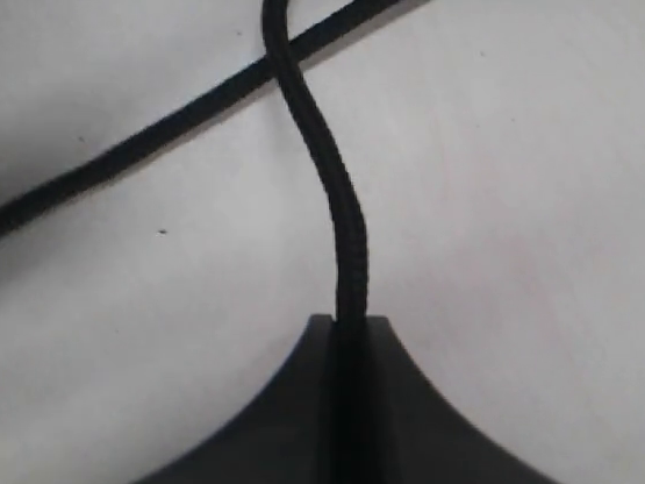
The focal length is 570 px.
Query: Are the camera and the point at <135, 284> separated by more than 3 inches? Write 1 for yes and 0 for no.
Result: 1
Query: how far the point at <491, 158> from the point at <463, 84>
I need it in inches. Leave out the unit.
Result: 1.0
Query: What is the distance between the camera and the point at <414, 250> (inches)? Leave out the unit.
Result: 6.7
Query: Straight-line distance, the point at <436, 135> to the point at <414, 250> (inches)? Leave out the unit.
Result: 1.4
